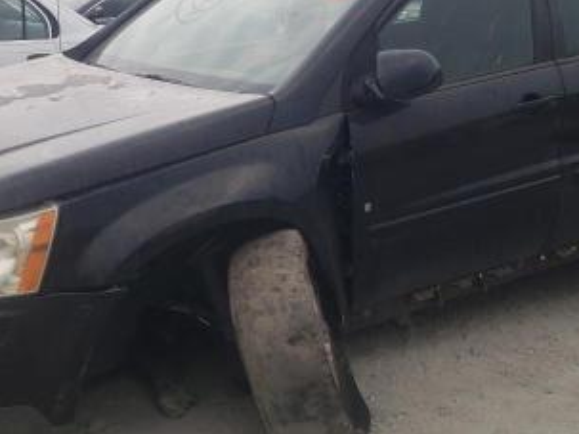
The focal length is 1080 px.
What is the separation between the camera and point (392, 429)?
4007 mm

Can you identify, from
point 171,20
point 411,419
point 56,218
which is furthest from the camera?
point 171,20

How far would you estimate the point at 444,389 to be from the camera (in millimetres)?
4352

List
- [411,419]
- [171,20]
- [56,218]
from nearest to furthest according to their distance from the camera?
[56,218] → [411,419] → [171,20]

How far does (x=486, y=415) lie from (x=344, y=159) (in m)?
1.13

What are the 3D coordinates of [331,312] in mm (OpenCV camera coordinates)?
(156, 352, 3988)

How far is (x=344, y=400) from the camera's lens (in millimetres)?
3701

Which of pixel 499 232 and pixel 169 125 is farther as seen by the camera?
pixel 499 232

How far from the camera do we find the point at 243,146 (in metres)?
3.70

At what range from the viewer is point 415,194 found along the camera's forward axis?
4118mm

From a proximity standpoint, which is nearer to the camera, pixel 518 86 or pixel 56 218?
pixel 56 218

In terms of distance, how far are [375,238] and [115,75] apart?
130 cm

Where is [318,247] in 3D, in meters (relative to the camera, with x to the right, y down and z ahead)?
(0.10, 0.11, 3.86)

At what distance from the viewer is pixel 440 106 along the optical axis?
13.7 ft

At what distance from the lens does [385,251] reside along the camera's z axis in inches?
160

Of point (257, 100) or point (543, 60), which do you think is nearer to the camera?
point (257, 100)

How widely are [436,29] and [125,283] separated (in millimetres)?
1720

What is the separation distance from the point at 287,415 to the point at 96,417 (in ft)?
2.58

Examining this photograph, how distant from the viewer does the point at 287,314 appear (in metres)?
3.62

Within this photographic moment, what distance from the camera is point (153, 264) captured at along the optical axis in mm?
3583

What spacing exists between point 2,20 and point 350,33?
5.42 m

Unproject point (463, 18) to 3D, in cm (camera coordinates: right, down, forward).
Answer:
(72, -82, 440)

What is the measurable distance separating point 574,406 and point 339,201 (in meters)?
1.26
